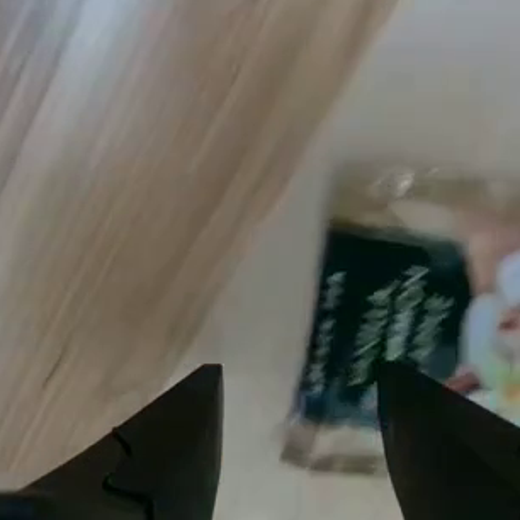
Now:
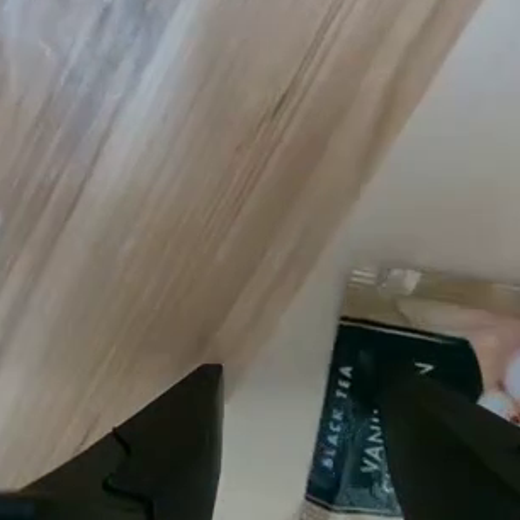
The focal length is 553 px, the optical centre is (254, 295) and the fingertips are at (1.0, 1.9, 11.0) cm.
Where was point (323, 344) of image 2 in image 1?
[311, 244]
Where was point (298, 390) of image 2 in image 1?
[285, 293]
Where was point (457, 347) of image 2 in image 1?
[449, 252]
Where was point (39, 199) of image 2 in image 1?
[3, 92]
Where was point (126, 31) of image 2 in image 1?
out of view
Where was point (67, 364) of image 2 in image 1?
[39, 278]
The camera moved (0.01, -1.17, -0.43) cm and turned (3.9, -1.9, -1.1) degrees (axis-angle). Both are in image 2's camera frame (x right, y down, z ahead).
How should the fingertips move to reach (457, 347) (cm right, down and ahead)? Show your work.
In image 1: (449, 252)
Lens distortion: small
Corrected for the turn = (449, 252) rotated by (-3.9, 1.9, 1.1) degrees = (470, 293)
Parallax in y = 293 - 347 = -54 px
Pixels from centre = 293 - 295 = -2 px
Depth = (focal length * move down - pixels from centre * move ahead) / parallax = (553 * (-1.17) - (-2) * (-0.43)) / (-54) = (-647.01 - 0.86) / (-54) = -647.87 / (-54) = 12.0 cm
Right of the camera = (x - centre x) * depth / focal length = (457 - 254) * 12.0 / 553 = 4.4 cm
Down from the camera = (y - centre y) * depth / focal length = (347 - 295) * 12.0 / 553 = 1.1 cm
Offset = (right, down, depth) - fingertips = (4.4, 1.1, 12.0) - (1.0, 1.9, 11.0) = (3.4, -0.8, 1.0) cm
If I closed now, would that point be between the fingertips? maybe
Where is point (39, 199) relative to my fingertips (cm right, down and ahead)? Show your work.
In image 1: (3, 92)
Lens distortion: small
Corrected for the turn = (3, 92) rotated by (-3.9, 1.9, 1.1) degrees = (33, 132)
Parallax in y = 132 - 199 = -67 px
Pixels from centre = 132 - 295 = -163 px
Depth = (focal length * move down - pixels from centre * move ahead) / parallax = (553 * (-1.17) - (-163) * (-0.43)) / (-67) = (-647.01 - 70.09) / (-67) = -717.1 / (-67) = 10.7 cm
Right of the camera = (x - centre x) * depth / focal length = (39 - 254) * 10.7 / 553 = -4.2 cm
Down from the camera = (y - centre y) * depth / focal length = (199 - 295) * 10.7 / 553 = -1.9 cm
Offset = (right, down, depth) - fingertips = (-4.2, -1.9, 10.7) - (1.0, 1.9, 11.0) = (-5.2, -3.8, -0.3) cm
If I closed now, would that point be between the fingertips? no
